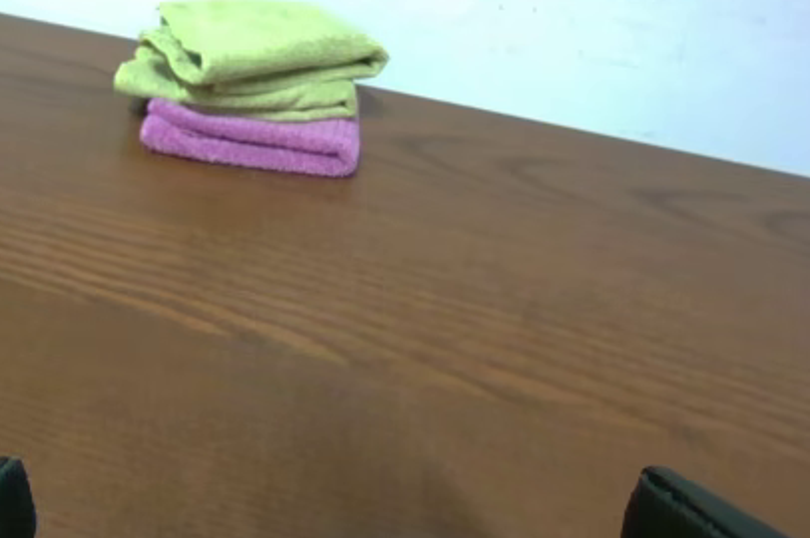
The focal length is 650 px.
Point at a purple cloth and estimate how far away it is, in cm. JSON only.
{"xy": [312, 146], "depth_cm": 45.4}
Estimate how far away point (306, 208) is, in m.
0.431
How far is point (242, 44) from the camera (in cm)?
44.4
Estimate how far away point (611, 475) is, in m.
0.290
